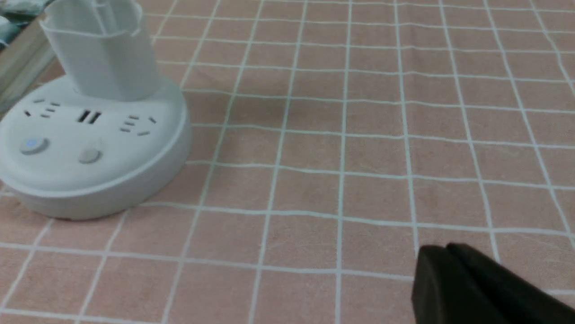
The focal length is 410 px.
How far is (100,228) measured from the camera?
26.0 centimetres

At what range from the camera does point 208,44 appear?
1.228ft

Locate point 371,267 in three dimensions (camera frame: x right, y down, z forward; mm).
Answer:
(50, 60, 242)

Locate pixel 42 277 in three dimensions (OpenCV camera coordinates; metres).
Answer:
(-0.144, 0.065, 0.239)

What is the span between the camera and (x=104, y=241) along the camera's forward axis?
0.254m

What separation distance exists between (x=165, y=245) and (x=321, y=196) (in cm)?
10.5

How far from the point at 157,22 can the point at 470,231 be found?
0.330 m

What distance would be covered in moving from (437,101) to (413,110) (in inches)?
0.90

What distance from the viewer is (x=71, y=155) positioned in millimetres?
261

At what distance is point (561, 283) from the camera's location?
0.236m

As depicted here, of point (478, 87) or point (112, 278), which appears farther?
point (478, 87)

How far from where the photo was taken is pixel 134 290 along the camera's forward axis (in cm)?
23.4

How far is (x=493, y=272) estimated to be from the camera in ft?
0.331

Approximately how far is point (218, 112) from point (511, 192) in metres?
0.220

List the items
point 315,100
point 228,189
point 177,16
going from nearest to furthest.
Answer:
point 228,189 < point 315,100 < point 177,16

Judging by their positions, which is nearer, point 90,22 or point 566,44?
point 90,22

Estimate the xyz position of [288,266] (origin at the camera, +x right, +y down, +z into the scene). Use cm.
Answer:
(0.1, 5.9, 24.3)

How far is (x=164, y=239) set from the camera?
0.835 feet

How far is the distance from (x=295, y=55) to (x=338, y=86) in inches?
2.14

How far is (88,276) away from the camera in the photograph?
0.786 feet

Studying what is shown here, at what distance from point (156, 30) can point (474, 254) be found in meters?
0.361

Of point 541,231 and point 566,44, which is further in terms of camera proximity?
point 566,44

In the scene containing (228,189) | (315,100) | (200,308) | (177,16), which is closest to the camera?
(200,308)
